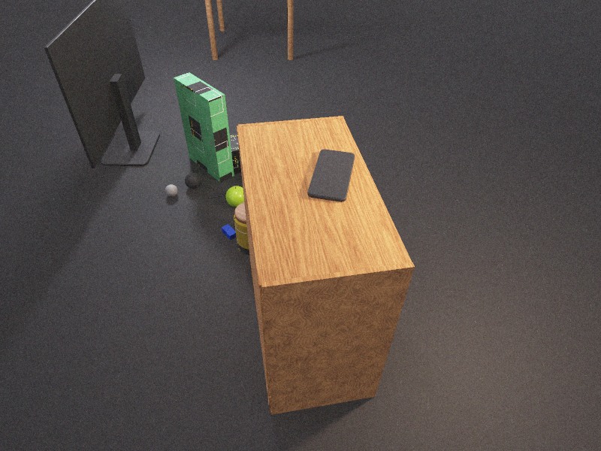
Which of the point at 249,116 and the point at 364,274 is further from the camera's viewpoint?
the point at 249,116

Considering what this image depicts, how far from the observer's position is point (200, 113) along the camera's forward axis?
1.361m

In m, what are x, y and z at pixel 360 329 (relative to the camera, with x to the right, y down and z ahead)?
(0.105, 0.181, 0.762)

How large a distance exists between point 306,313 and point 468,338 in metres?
0.577

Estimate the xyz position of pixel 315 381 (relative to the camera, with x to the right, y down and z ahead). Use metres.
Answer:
(0.031, 0.310, 0.870)

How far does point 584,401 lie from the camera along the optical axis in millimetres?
974

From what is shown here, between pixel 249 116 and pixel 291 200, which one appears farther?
pixel 249 116

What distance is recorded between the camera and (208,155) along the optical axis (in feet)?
4.817

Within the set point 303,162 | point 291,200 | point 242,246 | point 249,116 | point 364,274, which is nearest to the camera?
point 364,274

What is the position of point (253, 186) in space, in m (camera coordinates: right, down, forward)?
(-0.085, -0.070, 0.792)

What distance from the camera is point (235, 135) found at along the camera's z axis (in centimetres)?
154.0

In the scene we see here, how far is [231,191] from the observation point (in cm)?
137.7

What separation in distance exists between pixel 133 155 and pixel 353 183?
3.530ft

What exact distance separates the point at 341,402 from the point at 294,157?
21.41 inches

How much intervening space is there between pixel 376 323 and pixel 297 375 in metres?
0.198

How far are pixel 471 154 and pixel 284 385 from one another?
1189 millimetres

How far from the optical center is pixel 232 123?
1775 mm

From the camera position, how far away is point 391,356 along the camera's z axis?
1045 mm

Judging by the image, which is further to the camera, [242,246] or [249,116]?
[249,116]

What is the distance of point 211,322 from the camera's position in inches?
43.56

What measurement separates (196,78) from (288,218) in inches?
33.52

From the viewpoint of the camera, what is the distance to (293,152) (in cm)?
86.9

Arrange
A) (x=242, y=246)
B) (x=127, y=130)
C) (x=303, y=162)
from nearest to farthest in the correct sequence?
(x=303, y=162)
(x=242, y=246)
(x=127, y=130)
